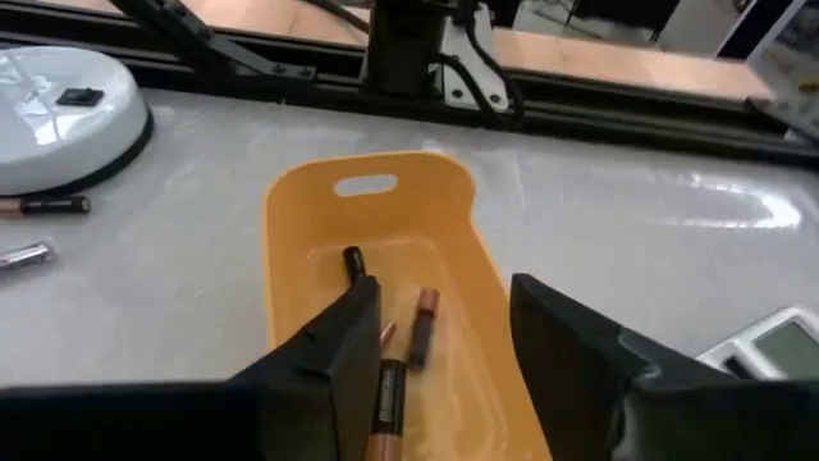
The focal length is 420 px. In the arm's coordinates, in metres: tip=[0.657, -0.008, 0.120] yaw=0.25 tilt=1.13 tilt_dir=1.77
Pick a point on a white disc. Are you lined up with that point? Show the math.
White disc: at (58, 109)
Spot straight below the gripper: (404, 434)
Gap right in the image ~ -0.214 m
Gap up in the image ~ 0.159 m
Image right, in the arm's axes = (cos(yaw), sin(yaw)) = (cos(0.25), sin(0.25)) = (0.969, 0.247)
Image up, in the arm's axes = (-sin(yaw), cos(yaw)) = (-0.247, 0.969)
Move = gap right * image right + gap up * image up = -0.214 * (0.969, 0.247) + 0.159 * (-0.247, 0.969) = (-0.247, 0.101) m
Goal = tip + move = (0.657, -0.008) + (-0.247, 0.101) = (0.410, 0.093) m
Distance to move = sqrt((-0.247)**2 + 0.101**2) = 0.267 m
Lined up (within 0.02 m)? 0.267 >= 0.02, so no
